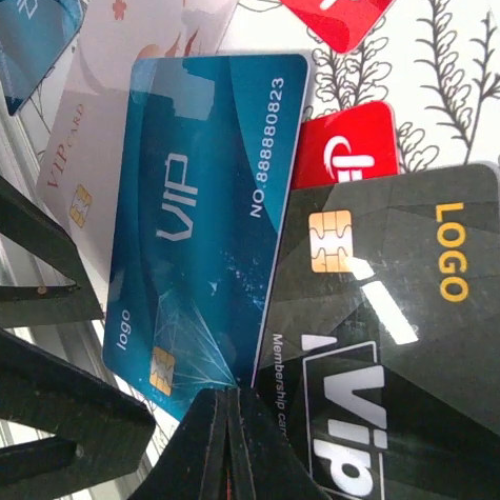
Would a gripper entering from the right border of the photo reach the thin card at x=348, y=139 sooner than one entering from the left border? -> yes
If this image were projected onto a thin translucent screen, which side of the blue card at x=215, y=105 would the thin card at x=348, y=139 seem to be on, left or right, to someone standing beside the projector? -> right
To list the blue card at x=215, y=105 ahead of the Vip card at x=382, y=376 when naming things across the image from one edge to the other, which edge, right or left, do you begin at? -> left
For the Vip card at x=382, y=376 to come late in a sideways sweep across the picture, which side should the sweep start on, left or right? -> left
